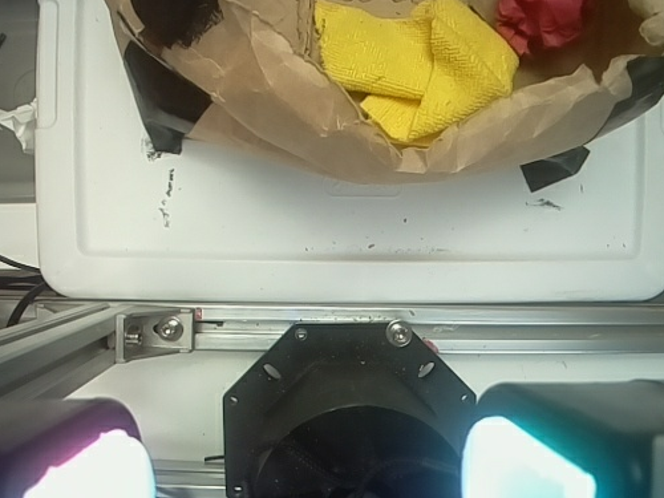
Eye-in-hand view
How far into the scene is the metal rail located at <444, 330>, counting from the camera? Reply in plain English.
The metal rail located at <444, 330> sits 315 mm from the camera.
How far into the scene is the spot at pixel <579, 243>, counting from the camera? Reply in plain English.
The spot at pixel <579, 243> sits 317 mm from the camera.
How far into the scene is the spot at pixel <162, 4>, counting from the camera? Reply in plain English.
The spot at pixel <162, 4> sits 171 mm from the camera.
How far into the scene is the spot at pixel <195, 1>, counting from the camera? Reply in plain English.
The spot at pixel <195, 1> sits 172 mm from the camera.
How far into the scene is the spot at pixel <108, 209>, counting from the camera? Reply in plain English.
The spot at pixel <108, 209> sits 302 mm from the camera.
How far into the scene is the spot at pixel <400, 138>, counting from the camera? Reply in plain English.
The spot at pixel <400, 138> sits 286 mm from the camera.
